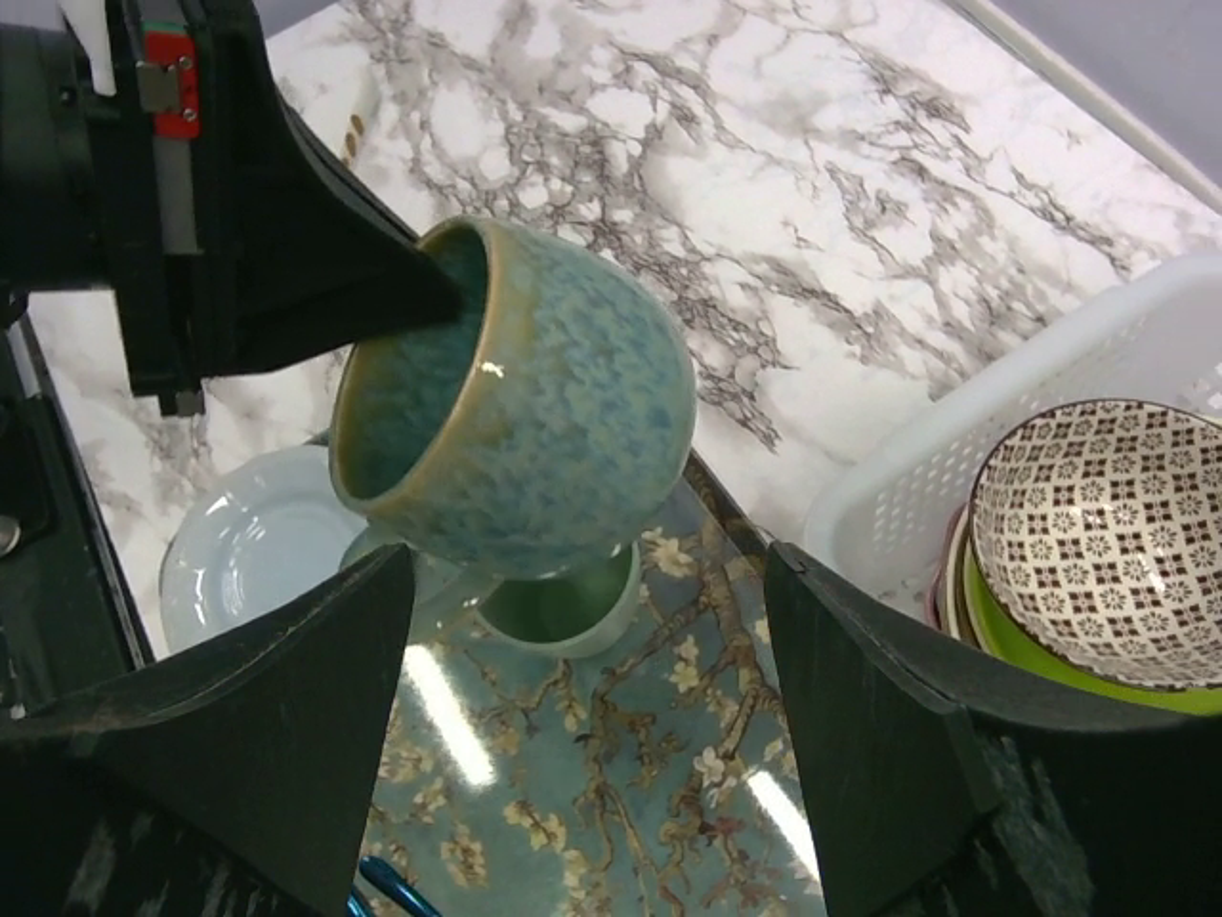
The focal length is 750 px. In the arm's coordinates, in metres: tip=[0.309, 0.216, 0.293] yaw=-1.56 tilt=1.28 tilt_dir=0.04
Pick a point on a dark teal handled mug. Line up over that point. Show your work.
Dark teal handled mug: at (516, 438)
Spot straight below the gripper: (652, 699)
Error right in the picture ≈ -0.022 m
Error up in the picture ≈ 0.039 m
Picture right, in the arm's axes = (cos(yaw), sin(yaw)) = (cos(-1.56), sin(-1.56)) = (0.011, -1.000)
Picture up, in the arm's axes = (-sin(yaw), cos(yaw)) = (1.000, 0.011)
Move = error right · picture right + error up · picture up = -0.022 · (0.011, -1.000) + 0.039 · (1.000, 0.011) = (0.039, 0.022) m
Goal = tip + move = (0.309, 0.216) + (0.039, 0.022) = (0.348, 0.238) m
Distance to move = √(0.039² + 0.022²) = 0.045 m
Already lined up (within 0.02 m)? 0.045 ≥ 0.02, so no
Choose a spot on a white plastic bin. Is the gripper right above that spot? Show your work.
White plastic bin: at (1142, 339)
Spot straight below the gripper: (652, 699)
Error right in the picture ≈ 0.249 m
Error up in the picture ≈ 0.155 m
Picture right, in the arm's axes = (cos(yaw), sin(yaw)) = (cos(-1.56), sin(-1.56)) = (0.011, -1.000)
Picture up, in the arm's axes = (-sin(yaw), cos(yaw)) = (1.000, 0.011)
Move = error right · picture right + error up · picture up = 0.249 · (0.011, -1.000) + 0.155 · (1.000, 0.011) = (0.158, -0.247) m
Goal = tip + move = (0.309, 0.216) + (0.158, -0.247) = (0.467, -0.031) m
Distance to move = √(0.158² + (-0.247)²) = 0.293 m
Lined up (within 0.02 m)? 0.293 ≥ 0.02, so no
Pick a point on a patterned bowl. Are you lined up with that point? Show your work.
Patterned bowl: at (1096, 501)
Spot straight below the gripper: (652, 699)
Error right in the picture ≈ 0.206 m
Error up in the picture ≈ 0.072 m
Picture right, in the arm's axes = (cos(yaw), sin(yaw)) = (cos(-1.56), sin(-1.56)) = (0.011, -1.000)
Picture up, in the arm's axes = (-sin(yaw), cos(yaw)) = (1.000, 0.011)
Move = error right · picture right + error up · picture up = 0.206 · (0.011, -1.000) + 0.072 · (1.000, 0.011) = (0.074, -0.205) m
Goal = tip + move = (0.309, 0.216) + (0.074, -0.205) = (0.383, 0.011) m
Distance to move = √(0.074² + (-0.205)²) = 0.218 m
Lined up (within 0.02 m)? 0.218 ≥ 0.02, so no
